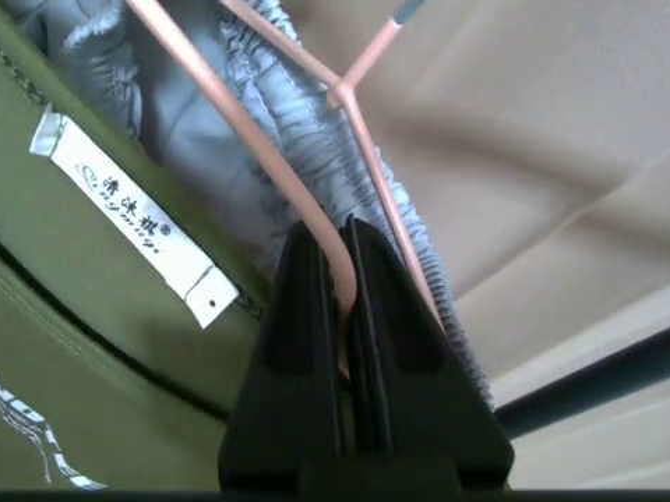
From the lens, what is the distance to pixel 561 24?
258 mm

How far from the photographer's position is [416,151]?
1.087ft

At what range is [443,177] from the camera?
0.350 metres

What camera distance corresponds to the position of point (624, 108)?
0.973 feet

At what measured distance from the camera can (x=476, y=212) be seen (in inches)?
14.89

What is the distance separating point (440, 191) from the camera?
362 mm

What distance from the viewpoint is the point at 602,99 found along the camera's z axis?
11.57 inches
